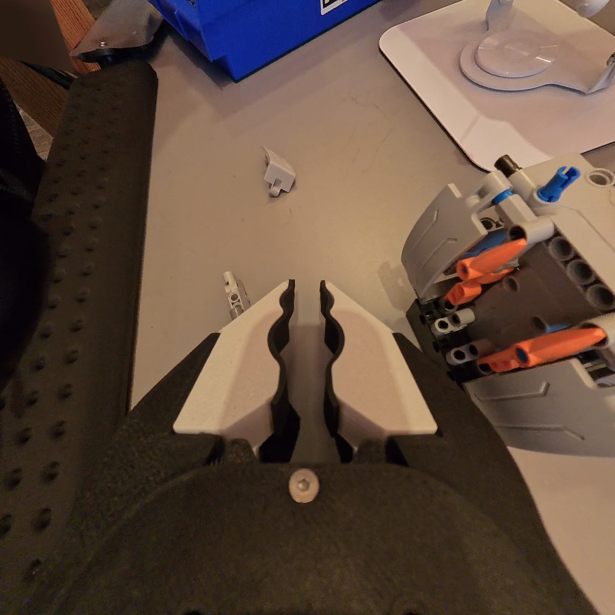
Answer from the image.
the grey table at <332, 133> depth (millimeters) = 236
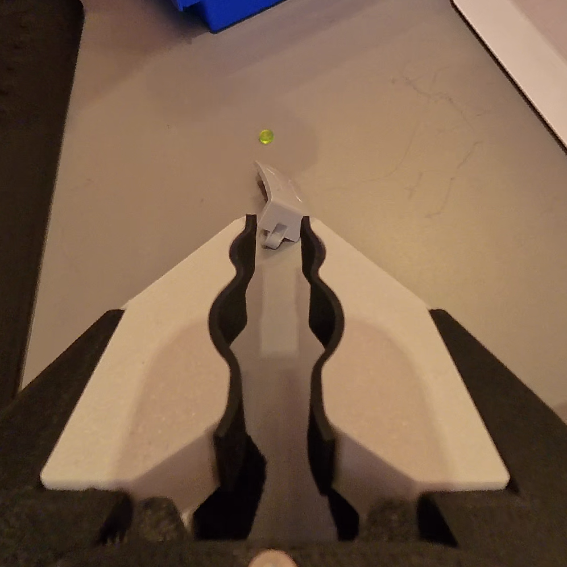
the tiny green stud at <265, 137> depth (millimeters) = 252
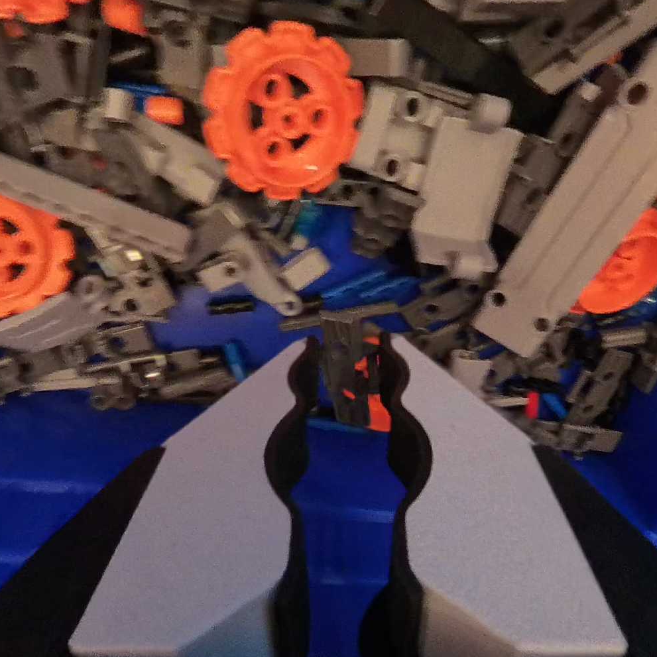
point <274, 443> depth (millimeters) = 94
